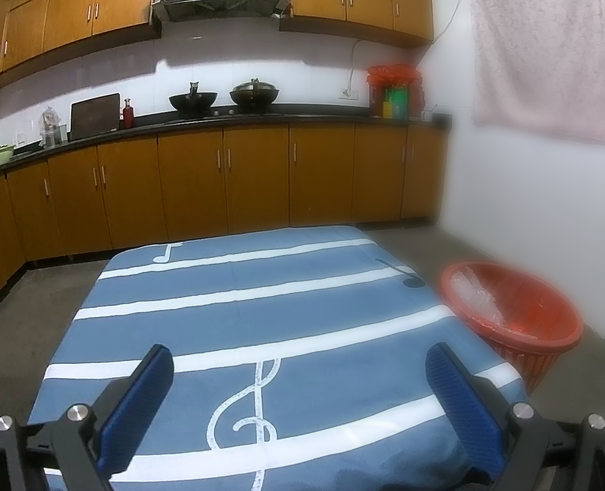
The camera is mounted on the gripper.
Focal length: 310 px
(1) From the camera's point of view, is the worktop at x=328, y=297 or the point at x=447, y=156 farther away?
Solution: The point at x=447, y=156
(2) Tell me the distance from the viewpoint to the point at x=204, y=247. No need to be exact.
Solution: 24 in
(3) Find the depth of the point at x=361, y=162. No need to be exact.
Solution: 74 in
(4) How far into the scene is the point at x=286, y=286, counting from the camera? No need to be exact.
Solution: 18 in
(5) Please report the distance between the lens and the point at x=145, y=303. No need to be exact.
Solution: 16 in
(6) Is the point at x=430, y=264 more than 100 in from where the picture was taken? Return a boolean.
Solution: False
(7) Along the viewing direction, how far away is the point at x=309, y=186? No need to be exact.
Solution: 73 in
